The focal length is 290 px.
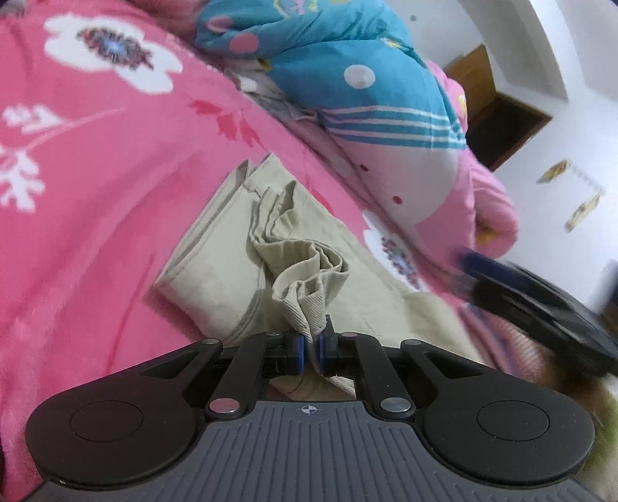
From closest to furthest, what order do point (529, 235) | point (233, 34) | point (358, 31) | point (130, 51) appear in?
point (130, 51) → point (233, 34) → point (358, 31) → point (529, 235)

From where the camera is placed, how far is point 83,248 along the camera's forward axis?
0.101 metres

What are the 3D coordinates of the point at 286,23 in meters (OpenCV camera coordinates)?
(-0.047, -0.455, 0.437)

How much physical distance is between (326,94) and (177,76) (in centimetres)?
29.3

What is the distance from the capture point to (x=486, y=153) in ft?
7.153

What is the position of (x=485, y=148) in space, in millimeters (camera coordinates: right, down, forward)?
(1640, -983, 2220)

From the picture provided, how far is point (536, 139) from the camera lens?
1.751 metres

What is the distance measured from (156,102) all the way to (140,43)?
0.195 meters

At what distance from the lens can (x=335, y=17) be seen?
1.491 ft

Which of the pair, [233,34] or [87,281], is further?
[233,34]

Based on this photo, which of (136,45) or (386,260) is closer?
(136,45)

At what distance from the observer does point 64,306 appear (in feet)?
0.268

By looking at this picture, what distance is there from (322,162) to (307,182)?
6.06 inches

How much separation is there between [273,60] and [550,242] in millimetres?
1883

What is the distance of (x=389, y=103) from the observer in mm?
476

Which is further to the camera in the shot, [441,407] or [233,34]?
[233,34]

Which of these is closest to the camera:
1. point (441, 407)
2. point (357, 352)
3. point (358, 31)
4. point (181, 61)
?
point (441, 407)

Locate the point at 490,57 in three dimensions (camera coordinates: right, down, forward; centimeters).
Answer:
(178.9, -194.7, 195.6)

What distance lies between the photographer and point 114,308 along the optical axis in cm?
10.2

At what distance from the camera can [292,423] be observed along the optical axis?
0.177ft

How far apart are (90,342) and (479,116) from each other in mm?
3344

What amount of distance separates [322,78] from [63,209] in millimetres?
526

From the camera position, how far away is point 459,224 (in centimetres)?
55.0
